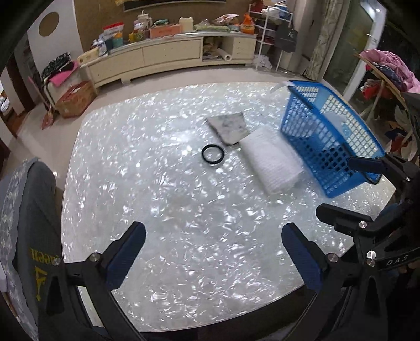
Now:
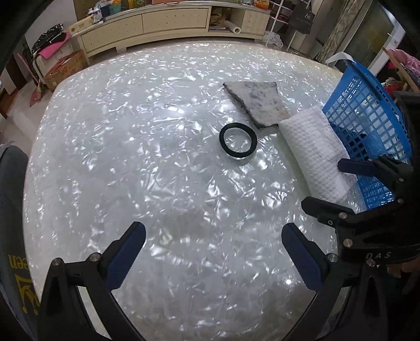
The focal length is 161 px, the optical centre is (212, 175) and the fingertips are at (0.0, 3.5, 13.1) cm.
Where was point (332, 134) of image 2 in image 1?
[279, 143]
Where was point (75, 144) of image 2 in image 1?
[110, 160]
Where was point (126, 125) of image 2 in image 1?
[145, 149]
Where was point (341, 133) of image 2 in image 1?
[298, 140]
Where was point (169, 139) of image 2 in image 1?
[172, 156]
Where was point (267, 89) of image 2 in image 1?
[235, 119]
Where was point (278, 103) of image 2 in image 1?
[242, 127]
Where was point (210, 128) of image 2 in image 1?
[197, 148]
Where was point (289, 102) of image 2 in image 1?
[253, 125]
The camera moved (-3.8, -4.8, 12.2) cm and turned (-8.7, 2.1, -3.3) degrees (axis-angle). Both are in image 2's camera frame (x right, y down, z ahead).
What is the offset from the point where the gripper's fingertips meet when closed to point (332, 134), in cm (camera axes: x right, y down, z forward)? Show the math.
Same point in image 1: (279, 143)
Lens distortion: too large to triangulate
Depth ≈ 17.1 cm
Right of the camera ≈ 16.5 cm
Down from the camera ≈ -5.6 cm
Offset = (right, down, depth) - fingertips = (16.5, -5.6, 17.1) - (0.0, 3.5, 13.1) = (16.5, -9.1, 4.0) cm
Between the fingers? no
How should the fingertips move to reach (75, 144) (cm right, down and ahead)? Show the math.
Same point in image 1: (110, 160)
Lens distortion: too large to triangulate
Depth ≈ 16.5 cm
Right of the camera ≈ -19.6 cm
Down from the camera ≈ -4.5 cm
Offset = (right, down, depth) - fingertips = (-19.6, -4.5, 16.5) - (0.0, 3.5, 13.1) = (-19.6, -8.0, 3.4) cm
Between the fingers? no
